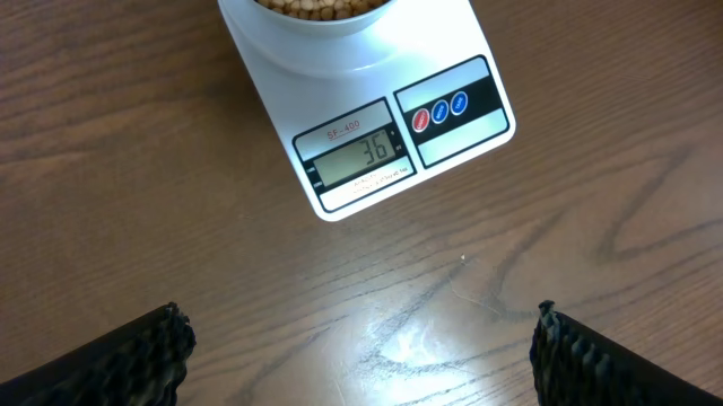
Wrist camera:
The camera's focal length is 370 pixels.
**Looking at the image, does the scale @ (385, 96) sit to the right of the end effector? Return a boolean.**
true

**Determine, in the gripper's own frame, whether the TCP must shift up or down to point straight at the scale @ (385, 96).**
up

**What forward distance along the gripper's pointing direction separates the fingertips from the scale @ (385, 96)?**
17.5 cm

